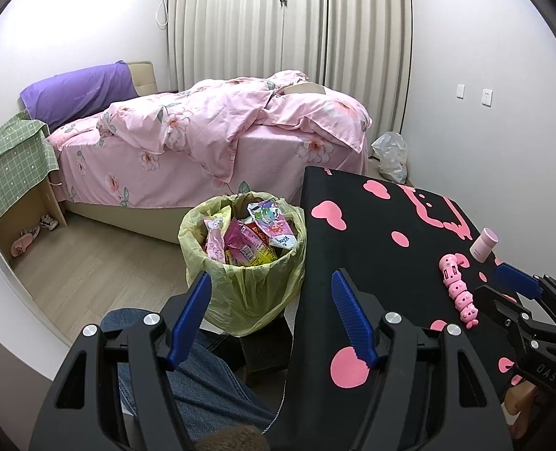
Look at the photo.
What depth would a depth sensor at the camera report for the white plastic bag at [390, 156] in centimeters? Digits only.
170.7

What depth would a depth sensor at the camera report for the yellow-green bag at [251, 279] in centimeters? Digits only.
32.9

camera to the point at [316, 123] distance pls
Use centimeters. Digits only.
57.2

